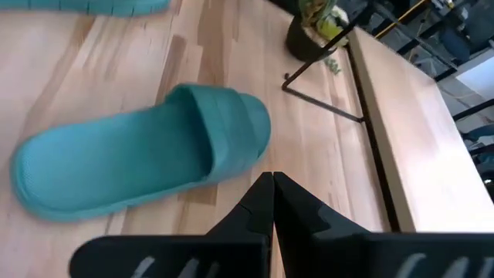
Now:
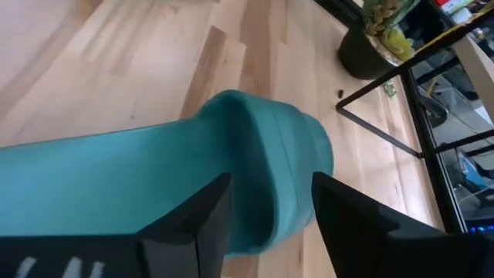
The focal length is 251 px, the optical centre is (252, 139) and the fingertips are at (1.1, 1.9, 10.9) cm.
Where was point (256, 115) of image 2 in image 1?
[200, 98]
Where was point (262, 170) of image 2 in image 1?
[205, 131]
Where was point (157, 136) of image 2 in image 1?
[140, 117]
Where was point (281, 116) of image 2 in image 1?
[220, 98]
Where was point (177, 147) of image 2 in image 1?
[152, 123]
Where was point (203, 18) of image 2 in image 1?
[167, 30]
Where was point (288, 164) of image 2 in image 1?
[223, 126]
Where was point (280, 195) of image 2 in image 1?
[215, 144]
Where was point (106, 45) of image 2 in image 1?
[98, 60]
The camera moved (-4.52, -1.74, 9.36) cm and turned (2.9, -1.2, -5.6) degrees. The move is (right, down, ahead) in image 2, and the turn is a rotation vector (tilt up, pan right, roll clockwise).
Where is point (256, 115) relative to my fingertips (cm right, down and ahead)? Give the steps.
Same point in image 1: (200, 98)
Lens distortion: small
Corrected for the turn = (200, 98) rotated by (-2.9, 1.2, 5.6) degrees = (209, 107)
Shift in x = 209 - 256 = -47 px
Pixels from centre = 209 - 252 = -43 px
Depth = (focal length * move right - pixels from centre * move ahead) / shift = (251 * (-4.52) - (-43) * 9.36) / (-47) = (-1134.52 - (-402.48)) / (-47) = -732.04 / (-47) = 15.6 cm
Right of the camera = (x - centre x) * depth / focal length = (256 - 252) * 15.6 / 251 = 0.2 cm
Down from the camera = (y - centre y) * depth / focal length = (115 - 139) * 15.6 / 251 = -1.5 cm
From the fingertips = (right, down, depth) - fingertips = (0.2, -1.5, 15.6) - (1.1, 1.9, 10.9) = (-0.9, -3.4, 4.7) cm
Is that point where the fingertips would close? no
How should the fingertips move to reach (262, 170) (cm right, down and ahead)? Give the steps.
Same point in image 1: (205, 131)
Lens distortion: small
Corrected for the turn = (205, 131) rotated by (-2.9, 1.2, 5.6) degrees = (211, 139)
Shift in x = 211 - 262 = -51 px
Pixels from centre = 211 - 252 = -41 px
Depth = (focal length * move right - pixels from centre * move ahead) / shift = (251 * (-4.52) - (-41) * 9.36) / (-51) = (-1134.52 - (-383.76)) / (-51) = -750.76 / (-51) = 14.7 cm
Right of the camera = (x - centre x) * depth / focal length = (262 - 252) * 14.7 / 251 = 0.6 cm
Down from the camera = (y - centre y) * depth / focal length = (170 - 139) * 14.7 / 251 = 1.8 cm
From the fingertips = (right, down, depth) - fingertips = (0.6, 1.8, 14.7) - (1.1, 1.9, 10.9) = (-0.5, -0.1, 3.8) cm
Is that point where the fingertips would close? no
